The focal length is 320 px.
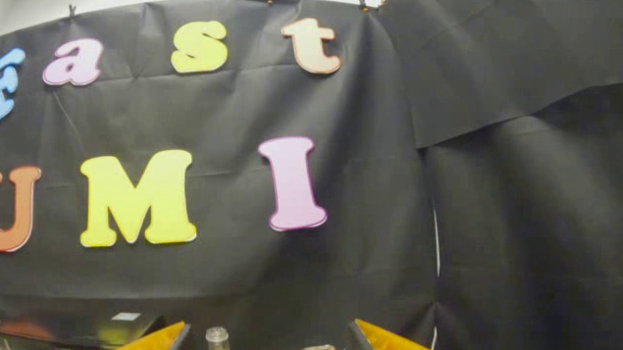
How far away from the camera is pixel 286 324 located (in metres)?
0.787

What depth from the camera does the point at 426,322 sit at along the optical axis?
856 millimetres

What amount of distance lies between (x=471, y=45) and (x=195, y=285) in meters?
1.070

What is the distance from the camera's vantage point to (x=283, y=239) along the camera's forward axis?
0.841m

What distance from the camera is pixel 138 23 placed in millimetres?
888

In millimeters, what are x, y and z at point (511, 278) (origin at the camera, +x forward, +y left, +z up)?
(633, -513, -270)

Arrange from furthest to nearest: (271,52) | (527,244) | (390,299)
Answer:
1. (271,52)
2. (390,299)
3. (527,244)

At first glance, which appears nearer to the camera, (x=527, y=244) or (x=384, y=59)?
(x=527, y=244)

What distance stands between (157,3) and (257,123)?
70.2 centimetres

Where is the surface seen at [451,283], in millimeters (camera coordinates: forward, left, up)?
(815, -425, -346)

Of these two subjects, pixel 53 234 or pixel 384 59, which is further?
pixel 384 59

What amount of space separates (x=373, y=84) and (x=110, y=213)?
3.057ft

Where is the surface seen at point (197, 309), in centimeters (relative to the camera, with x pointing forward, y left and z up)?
(74.1, 30.1, -41.2)

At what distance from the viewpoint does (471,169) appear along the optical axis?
0.779 m

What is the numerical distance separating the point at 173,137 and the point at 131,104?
0.630 feet

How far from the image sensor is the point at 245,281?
791 millimetres

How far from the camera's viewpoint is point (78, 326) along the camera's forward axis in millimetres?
396

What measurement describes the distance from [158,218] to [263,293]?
0.375 meters

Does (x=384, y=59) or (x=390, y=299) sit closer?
(x=390, y=299)

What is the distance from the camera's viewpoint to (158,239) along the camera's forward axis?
0.768 m

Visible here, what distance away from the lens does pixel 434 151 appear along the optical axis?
0.905 meters

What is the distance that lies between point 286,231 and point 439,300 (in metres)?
0.535

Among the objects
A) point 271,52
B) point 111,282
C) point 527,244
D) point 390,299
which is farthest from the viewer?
point 271,52
